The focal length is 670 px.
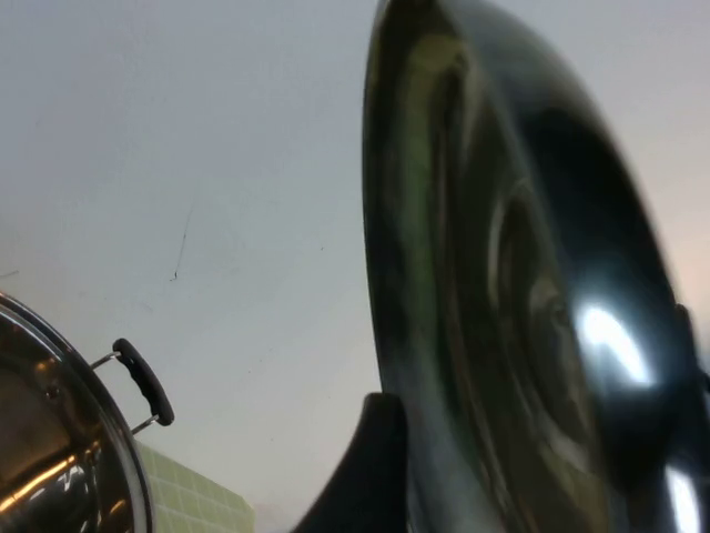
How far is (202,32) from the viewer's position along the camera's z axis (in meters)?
0.386

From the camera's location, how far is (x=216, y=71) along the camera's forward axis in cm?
39.7

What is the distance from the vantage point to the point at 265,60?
39.7 centimetres

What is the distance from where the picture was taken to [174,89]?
15.67 inches
